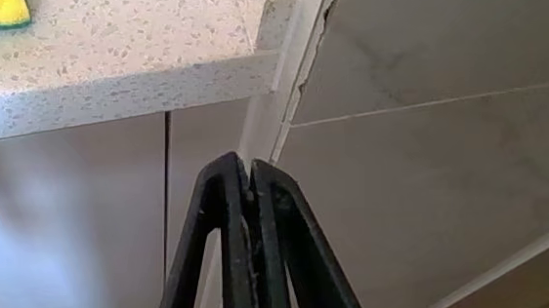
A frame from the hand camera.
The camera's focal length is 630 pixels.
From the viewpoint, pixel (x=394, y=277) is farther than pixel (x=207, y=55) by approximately 51.8 centimeters.
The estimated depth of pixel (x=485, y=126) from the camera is 48.3 centimeters.
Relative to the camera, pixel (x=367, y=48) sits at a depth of 34.1 centimeters.
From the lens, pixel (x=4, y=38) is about 30.8 centimeters away.
